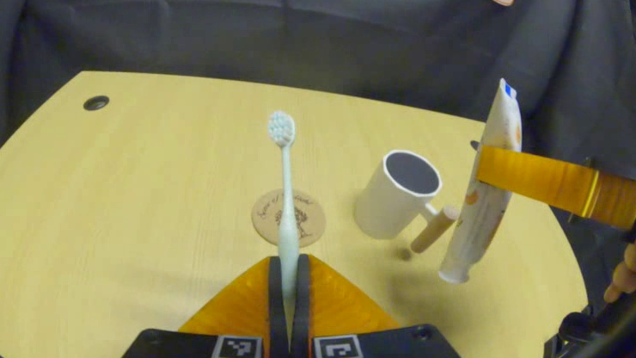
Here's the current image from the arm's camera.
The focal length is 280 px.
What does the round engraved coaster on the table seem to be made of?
Wood or cork
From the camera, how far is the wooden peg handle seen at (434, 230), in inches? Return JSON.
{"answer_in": 12.4}
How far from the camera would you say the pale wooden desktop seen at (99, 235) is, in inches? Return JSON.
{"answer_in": 10.4}
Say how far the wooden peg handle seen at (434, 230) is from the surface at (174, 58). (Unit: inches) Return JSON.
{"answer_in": 31.9}
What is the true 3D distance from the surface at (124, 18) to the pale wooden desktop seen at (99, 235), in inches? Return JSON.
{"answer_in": 28.3}
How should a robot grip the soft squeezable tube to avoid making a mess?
Hold it gently without squeezing hard, so its contents don't get forced out.
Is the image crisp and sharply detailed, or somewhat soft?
Somewhat soft
